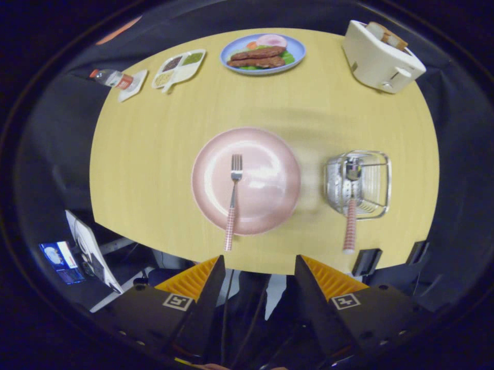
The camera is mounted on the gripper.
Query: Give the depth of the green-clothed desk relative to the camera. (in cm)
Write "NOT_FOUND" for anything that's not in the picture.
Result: NOT_FOUND
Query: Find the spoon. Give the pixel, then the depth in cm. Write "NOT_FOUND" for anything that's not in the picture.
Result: (351, 216), 17.8 cm
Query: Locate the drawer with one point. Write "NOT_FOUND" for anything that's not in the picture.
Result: NOT_FOUND
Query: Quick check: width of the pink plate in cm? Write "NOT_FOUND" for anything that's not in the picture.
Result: I'd put it at 19.4 cm.
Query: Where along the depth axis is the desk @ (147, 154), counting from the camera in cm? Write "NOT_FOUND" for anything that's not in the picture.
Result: The camera is 31.2 cm from the desk @ (147, 154).
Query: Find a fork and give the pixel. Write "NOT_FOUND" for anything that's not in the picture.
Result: (233, 203)
